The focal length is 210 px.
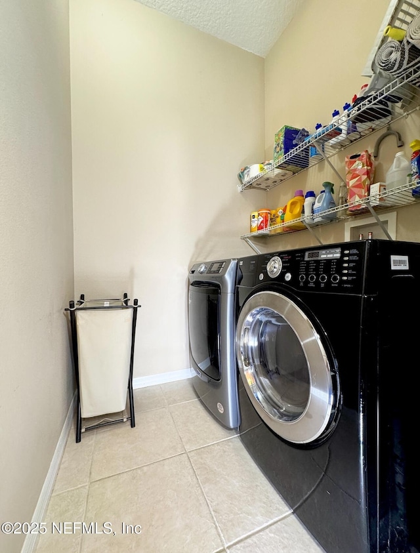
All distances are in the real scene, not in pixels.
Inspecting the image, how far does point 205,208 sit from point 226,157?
522mm

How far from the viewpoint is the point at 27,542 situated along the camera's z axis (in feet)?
2.13

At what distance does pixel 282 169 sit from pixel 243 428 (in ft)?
5.77

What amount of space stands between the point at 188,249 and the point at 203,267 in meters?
0.40

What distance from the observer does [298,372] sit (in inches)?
31.3

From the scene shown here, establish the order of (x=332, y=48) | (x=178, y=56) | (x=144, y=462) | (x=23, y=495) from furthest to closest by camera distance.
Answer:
(x=178, y=56), (x=332, y=48), (x=144, y=462), (x=23, y=495)

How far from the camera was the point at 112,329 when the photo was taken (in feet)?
4.01

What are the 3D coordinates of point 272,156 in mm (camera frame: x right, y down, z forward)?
(580, -1111, 1973)

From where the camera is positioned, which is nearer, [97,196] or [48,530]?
[48,530]

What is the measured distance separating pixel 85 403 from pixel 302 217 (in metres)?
1.73

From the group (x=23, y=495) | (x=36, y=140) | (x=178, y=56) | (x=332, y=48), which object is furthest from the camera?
(x=178, y=56)

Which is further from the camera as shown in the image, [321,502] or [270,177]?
[270,177]

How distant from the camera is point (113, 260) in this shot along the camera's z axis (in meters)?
1.59

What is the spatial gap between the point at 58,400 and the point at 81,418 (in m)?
0.23

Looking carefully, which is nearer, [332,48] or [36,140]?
[36,140]

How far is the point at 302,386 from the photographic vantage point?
779 mm

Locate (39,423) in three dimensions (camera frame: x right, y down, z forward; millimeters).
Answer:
(-620, 536, 777)

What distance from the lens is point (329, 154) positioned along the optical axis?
4.71 ft

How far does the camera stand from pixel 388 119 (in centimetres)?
111

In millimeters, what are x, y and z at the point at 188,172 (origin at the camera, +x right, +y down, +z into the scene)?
(-180, -879, 1797)

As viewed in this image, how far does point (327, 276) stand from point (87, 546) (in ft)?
3.88

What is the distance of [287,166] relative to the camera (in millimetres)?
1634

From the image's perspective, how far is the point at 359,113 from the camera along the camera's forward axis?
3.54 ft
